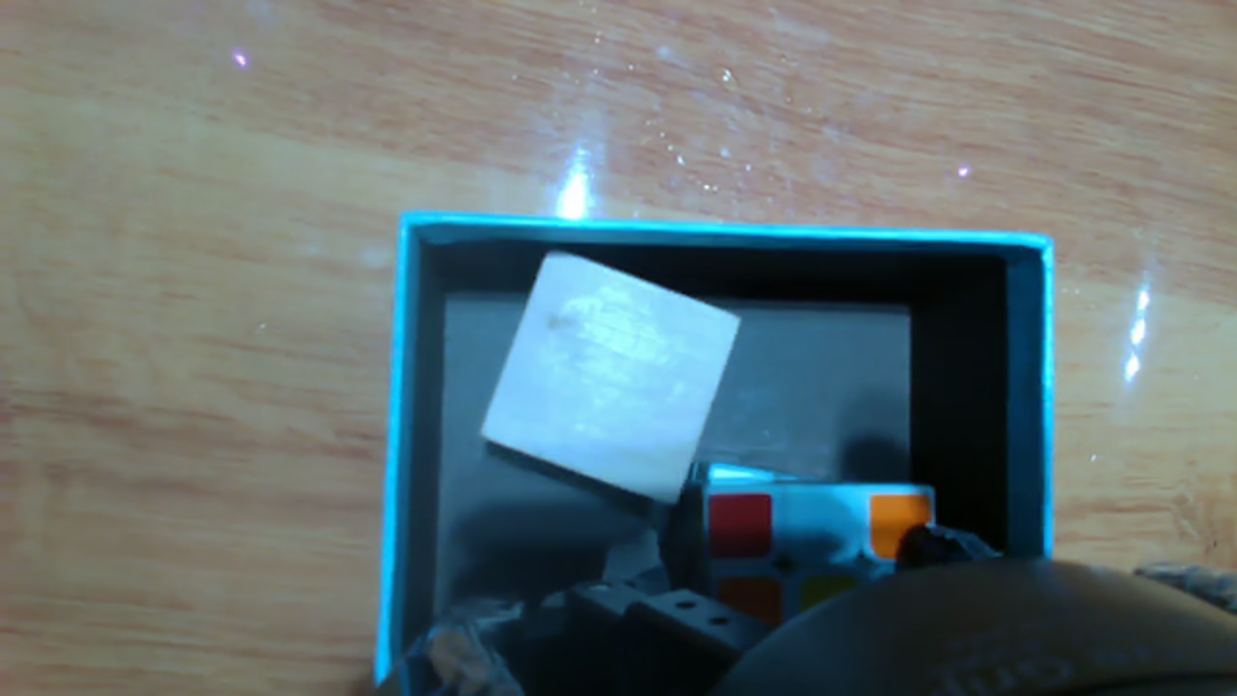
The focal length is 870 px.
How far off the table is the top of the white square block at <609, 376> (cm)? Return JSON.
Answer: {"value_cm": 6.2}
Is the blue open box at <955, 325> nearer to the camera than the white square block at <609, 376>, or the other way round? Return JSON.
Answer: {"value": "white square block"}
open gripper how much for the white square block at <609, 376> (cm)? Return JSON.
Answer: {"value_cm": 4.8}
